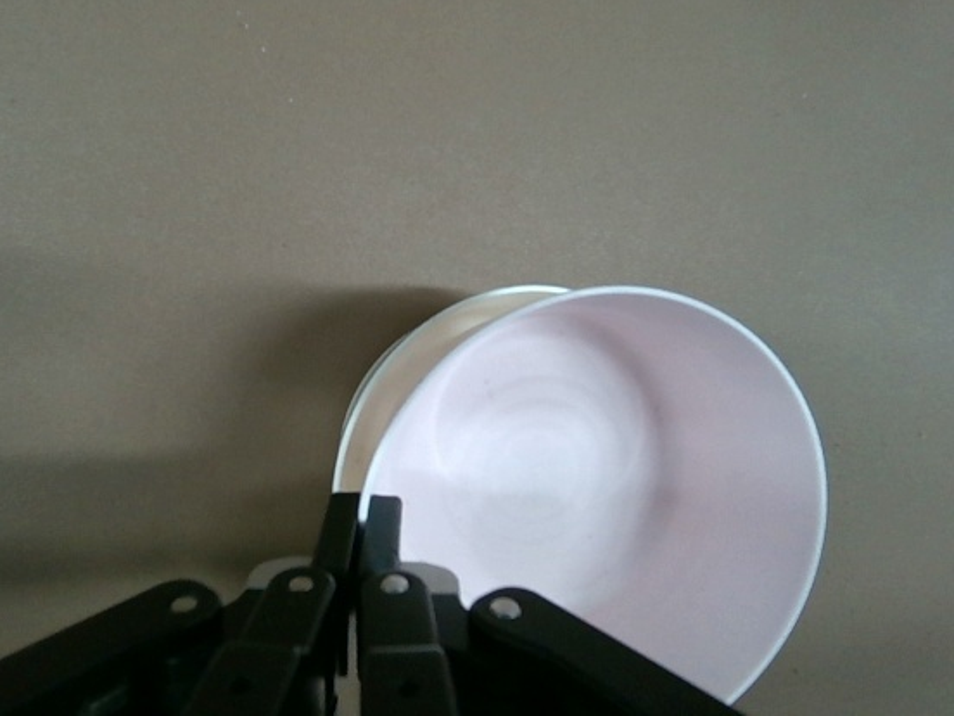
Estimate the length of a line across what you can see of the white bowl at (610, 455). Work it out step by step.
True size ≈ 10.6 cm
Edge pixels: (416, 389), (821, 542)
Size in pixels = sqrt((821 - 416)^2 + (542 - 389)^2) = 433 px
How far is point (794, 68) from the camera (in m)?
0.269
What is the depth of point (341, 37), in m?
0.217
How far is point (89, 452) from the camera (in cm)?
20.1
